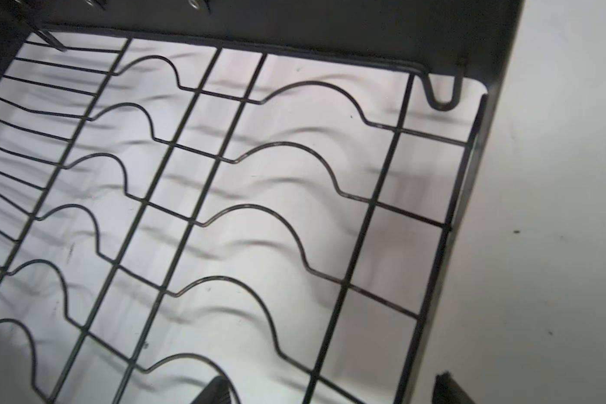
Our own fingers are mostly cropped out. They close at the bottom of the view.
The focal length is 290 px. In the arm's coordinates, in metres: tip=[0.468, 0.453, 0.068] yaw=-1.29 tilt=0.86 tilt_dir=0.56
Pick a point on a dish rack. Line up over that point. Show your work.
Dish rack: at (322, 7)
Where the gripper would land: (354, 374)
Offset right in the image ≈ 0.002 m
Offset up in the image ≈ 0.145 m
Image right, in the arm's axes = (cos(yaw), sin(yaw)) = (cos(-1.29), sin(-1.29)) = (0.277, -0.961)
Image up, in the arm's axes = (-sin(yaw), cos(yaw)) = (0.961, 0.277)
Move = offset right × image right + offset up × image up = 0.002 × (0.277, -0.961) + 0.145 × (0.961, 0.277) = (0.140, 0.038) m
Target = tip + move = (0.468, 0.453) + (0.140, 0.038) = (0.608, 0.491) m
Distance to move = √(0.140² + 0.038²) = 0.145 m
Lined up already (within 0.02 m)? 0.145 ≥ 0.02, so no
